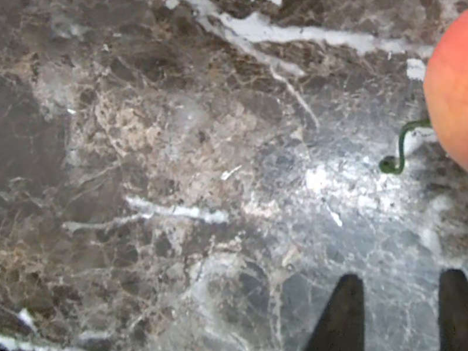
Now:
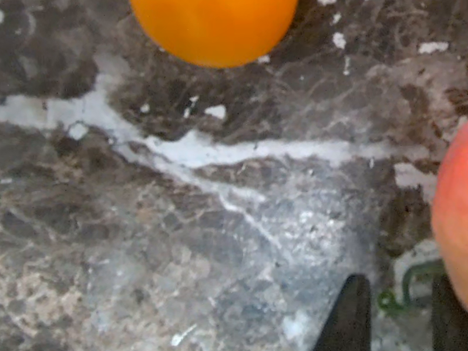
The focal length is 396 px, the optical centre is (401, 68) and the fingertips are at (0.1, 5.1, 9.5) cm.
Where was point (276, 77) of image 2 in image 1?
out of view
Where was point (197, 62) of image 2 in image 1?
out of view
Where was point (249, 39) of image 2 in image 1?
out of view
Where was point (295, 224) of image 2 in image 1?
[324, 97]
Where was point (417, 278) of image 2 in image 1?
[413, 153]
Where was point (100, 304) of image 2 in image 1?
[173, 139]
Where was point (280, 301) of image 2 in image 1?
[306, 157]
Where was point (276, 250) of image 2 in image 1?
[308, 116]
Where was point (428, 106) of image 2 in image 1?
[440, 14]
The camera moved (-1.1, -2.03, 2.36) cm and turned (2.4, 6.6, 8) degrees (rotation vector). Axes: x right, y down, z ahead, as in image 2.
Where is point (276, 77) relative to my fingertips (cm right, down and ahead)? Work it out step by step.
Match in image 1: out of view, so can't triangulate
Depth ≈ 10.5 cm
Right of the camera = (x - centre x) · depth / focal length = (276 - 401) · 10.5 / 396 = -3.3 cm
Down from the camera = (y - centre y) · depth / focal length = (77 - 68) · 10.5 / 396 = 0.2 cm
Offset = (right, down, depth) - fingertips = (-3.3, 0.2, 10.5) - (0.1, 5.1, 9.5) = (-3.4, -4.9, 1.0) cm
Between the fingers? no
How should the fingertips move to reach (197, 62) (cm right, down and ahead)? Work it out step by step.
Match in image 1: out of view, so can't triangulate
Depth ≈ 8.3 cm
Right of the camera = (x - centre x) · depth / focal length = (197 - 401) · 8.3 / 396 = -4.3 cm
Down from the camera = (y - centre y) · depth / focal length = (62 - 68) · 8.3 / 396 = -0.1 cm
Offset = (right, down, depth) - fingertips = (-4.3, -0.1, 8.3) - (0.1, 5.1, 9.5) = (-4.4, -5.2, -1.2) cm
Between the fingers? no
